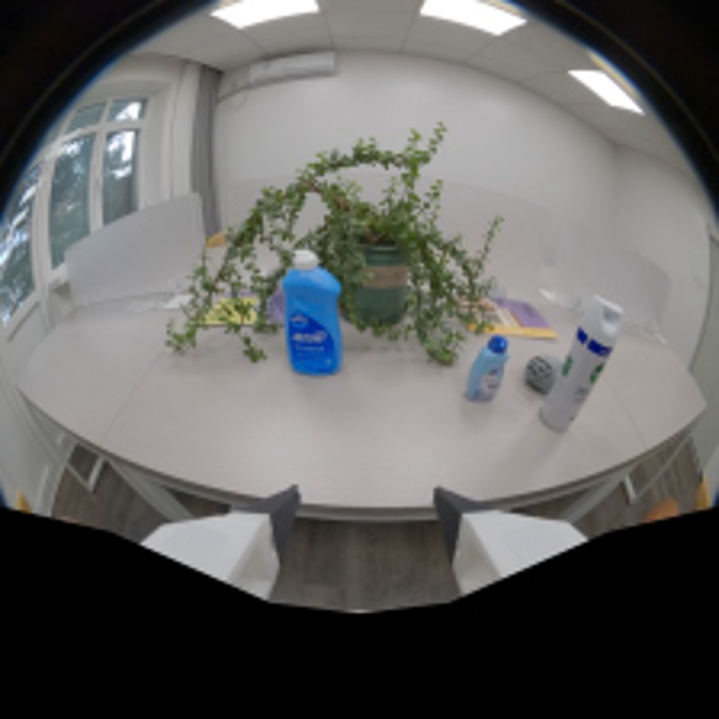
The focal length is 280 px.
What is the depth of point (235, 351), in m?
0.495
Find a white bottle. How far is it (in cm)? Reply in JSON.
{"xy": [592, 345], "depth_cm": 26.4}
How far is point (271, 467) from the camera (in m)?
0.310
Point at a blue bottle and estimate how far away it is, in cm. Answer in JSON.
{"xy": [312, 332], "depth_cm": 39.9}
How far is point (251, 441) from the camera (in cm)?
33.9
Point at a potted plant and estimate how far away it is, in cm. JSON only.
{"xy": [399, 274], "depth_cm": 51.1}
